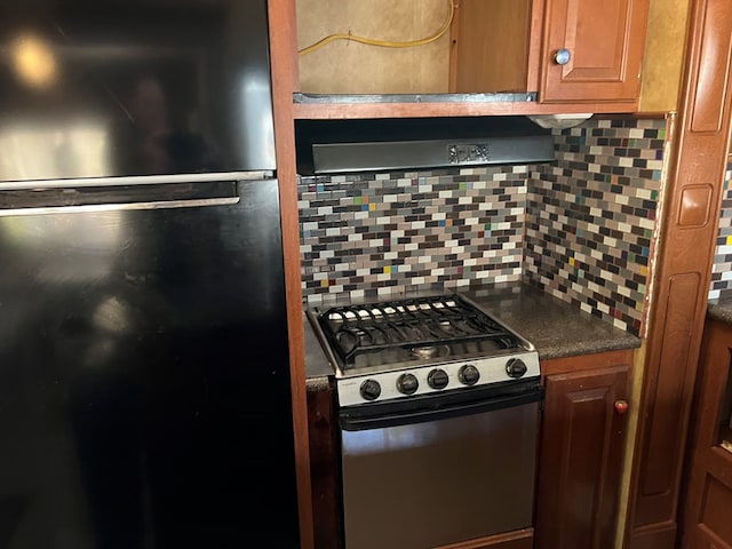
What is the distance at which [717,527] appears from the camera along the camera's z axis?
1776 mm

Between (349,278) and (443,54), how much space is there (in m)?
0.81

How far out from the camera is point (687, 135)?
1572 millimetres

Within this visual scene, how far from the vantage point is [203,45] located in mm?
1198

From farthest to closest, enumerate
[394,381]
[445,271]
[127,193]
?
[445,271], [394,381], [127,193]

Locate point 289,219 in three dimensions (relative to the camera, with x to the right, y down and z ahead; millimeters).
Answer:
(-174, -127, 1359)

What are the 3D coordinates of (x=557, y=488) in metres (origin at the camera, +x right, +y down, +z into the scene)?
(0.57, 0.64, 1.78)

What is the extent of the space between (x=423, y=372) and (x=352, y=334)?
26 centimetres

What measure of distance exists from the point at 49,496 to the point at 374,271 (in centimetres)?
115

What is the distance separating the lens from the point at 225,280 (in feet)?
4.36

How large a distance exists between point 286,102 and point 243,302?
18.1 inches

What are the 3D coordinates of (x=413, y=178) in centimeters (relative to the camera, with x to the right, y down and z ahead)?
(16, -32, 201)

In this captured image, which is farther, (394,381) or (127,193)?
(394,381)

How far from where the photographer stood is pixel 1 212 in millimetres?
1173

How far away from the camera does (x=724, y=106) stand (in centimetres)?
158

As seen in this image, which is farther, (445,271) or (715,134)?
(445,271)

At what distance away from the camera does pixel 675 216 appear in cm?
163

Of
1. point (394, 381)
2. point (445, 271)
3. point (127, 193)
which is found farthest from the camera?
point (445, 271)

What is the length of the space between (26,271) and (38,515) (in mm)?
564

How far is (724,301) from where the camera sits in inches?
69.9

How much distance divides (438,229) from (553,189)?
1.34 ft

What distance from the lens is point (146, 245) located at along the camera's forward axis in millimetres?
1262
